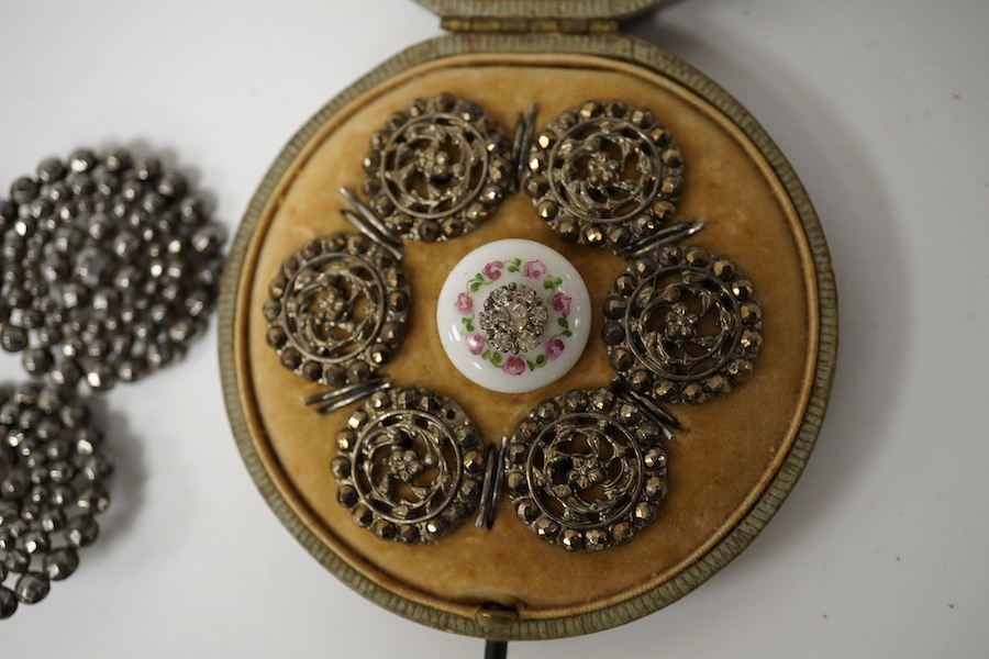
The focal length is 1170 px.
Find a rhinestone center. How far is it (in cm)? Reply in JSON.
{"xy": [513, 319], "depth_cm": 18.4}
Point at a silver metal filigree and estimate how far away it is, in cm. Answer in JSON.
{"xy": [587, 469], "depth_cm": 18.7}
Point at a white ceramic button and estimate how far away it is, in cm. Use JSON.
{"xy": [513, 315], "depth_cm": 18.4}
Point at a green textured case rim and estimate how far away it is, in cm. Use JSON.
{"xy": [778, 482], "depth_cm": 18.7}
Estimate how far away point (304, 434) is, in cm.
20.1
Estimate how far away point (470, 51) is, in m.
0.202
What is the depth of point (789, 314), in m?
0.189
